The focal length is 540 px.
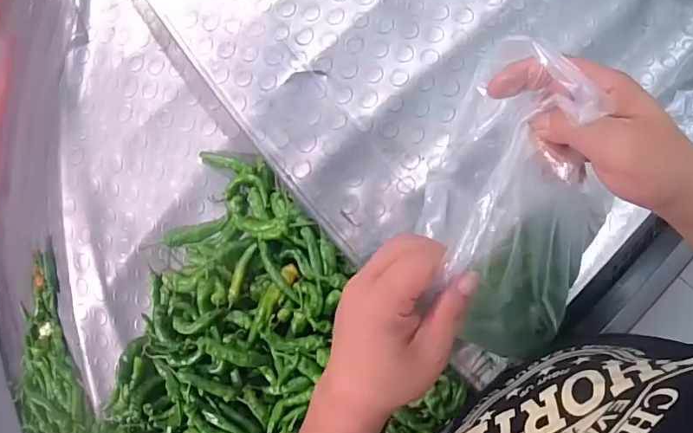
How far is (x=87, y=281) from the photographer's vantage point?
0.65m

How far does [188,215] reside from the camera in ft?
2.11

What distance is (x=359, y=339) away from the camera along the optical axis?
356 mm

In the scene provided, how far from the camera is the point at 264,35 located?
25.11 inches

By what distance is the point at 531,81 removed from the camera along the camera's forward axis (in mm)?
301

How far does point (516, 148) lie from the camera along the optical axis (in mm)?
321

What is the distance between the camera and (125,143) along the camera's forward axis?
642mm

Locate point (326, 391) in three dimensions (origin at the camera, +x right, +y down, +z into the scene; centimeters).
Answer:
(-2.0, 12.5, 37.5)

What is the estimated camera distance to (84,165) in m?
0.65

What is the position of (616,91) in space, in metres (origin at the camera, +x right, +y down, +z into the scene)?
(0.156, -0.075, 0.278)

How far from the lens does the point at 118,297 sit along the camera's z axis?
2.123 feet

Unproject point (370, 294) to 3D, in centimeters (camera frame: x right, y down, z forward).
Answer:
(1.4, 5.1, 35.0)
